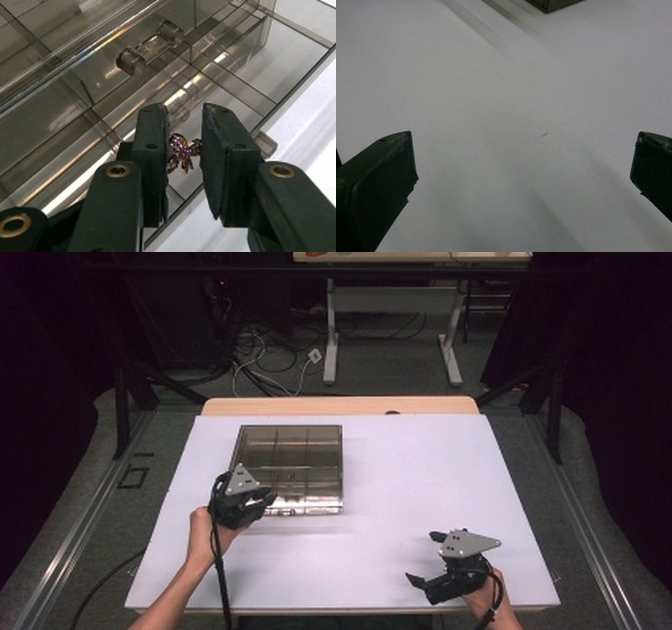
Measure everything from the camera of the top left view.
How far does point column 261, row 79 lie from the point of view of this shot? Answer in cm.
22.4 cm.
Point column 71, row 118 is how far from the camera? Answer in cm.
Point column 71, row 118 sits about 13.3 cm away.
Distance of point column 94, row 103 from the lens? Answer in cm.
Around 13.8 cm.
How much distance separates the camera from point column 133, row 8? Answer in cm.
Approximately 12.5 cm.
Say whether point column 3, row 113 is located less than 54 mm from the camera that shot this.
nope
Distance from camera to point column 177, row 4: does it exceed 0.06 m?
yep
